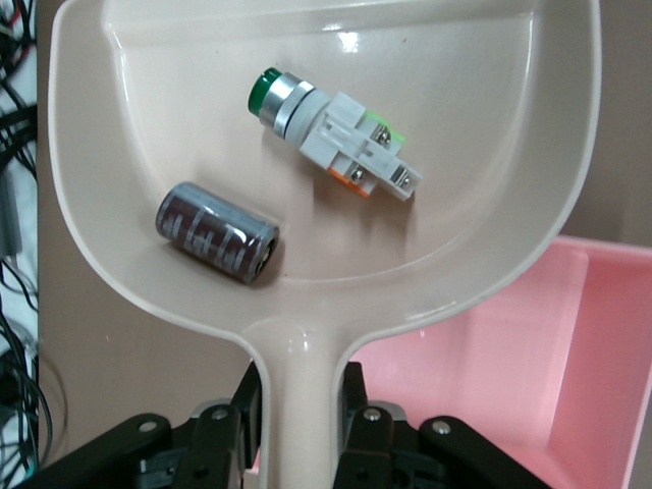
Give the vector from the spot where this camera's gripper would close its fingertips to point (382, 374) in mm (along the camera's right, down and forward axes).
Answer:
(68, 73, 260)

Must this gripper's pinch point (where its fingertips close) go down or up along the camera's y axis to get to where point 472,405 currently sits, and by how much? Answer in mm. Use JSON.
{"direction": "down", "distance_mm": 106}

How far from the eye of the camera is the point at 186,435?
0.373ft

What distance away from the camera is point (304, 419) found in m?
0.142

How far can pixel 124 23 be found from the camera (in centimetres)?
21.1

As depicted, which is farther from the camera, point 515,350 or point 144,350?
point 144,350

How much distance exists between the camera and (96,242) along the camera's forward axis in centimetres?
16.4

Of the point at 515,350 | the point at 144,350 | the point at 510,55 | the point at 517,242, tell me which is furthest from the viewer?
the point at 144,350

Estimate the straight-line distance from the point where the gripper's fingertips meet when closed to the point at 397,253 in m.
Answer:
0.084

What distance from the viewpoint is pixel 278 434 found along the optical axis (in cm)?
14.1

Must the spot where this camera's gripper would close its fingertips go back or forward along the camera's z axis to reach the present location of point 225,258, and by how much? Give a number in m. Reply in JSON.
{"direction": "forward", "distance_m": 0.027}

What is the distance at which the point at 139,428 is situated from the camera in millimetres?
108

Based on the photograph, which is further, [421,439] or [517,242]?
[517,242]

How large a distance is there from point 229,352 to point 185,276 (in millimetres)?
276

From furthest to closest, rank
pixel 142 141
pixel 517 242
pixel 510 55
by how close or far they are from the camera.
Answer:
pixel 142 141 > pixel 510 55 > pixel 517 242

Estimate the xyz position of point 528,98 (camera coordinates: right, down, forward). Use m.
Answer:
(0.097, -0.073, 0.190)

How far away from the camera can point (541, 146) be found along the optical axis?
180mm

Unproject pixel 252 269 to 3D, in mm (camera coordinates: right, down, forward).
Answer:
(-38, 10, 193)

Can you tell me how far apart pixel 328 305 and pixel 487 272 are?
0.071 m

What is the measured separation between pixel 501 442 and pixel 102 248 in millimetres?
434

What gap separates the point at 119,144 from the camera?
207mm

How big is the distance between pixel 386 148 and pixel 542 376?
0.346m

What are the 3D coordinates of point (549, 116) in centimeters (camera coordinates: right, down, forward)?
(10.1, -6.1, 17.9)

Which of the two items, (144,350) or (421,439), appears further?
(144,350)

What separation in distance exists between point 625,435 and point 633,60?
0.344 metres

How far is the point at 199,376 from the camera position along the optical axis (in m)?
0.442

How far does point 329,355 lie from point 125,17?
0.674 ft
